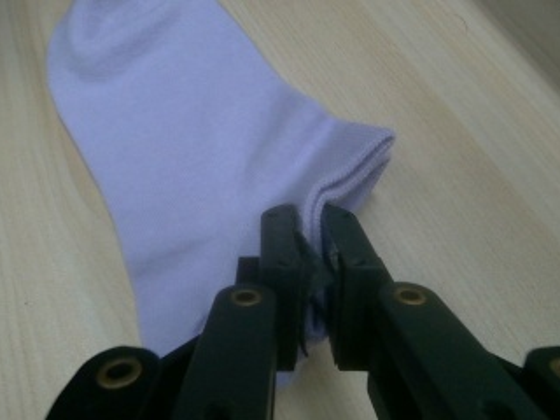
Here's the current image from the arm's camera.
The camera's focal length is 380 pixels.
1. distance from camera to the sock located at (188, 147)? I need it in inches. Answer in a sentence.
Along the camera's viewing axis, the sock located at (188, 147) is 5.4 inches out.
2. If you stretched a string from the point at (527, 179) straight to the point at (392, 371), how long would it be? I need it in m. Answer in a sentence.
In the real scene, the point at (527, 179) and the point at (392, 371) are separated by 0.109 meters, point to point.
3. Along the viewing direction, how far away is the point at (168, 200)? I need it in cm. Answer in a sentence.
Looking through the camera, the point at (168, 200) is about 12.7 centimeters away.
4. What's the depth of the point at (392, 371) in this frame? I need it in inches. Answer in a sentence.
In camera coordinates, the point at (392, 371) has a depth of 2.4 inches.
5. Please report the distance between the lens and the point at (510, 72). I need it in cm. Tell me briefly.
The point at (510, 72) sits 15.3 centimeters from the camera.
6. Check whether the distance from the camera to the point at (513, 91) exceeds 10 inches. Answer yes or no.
No
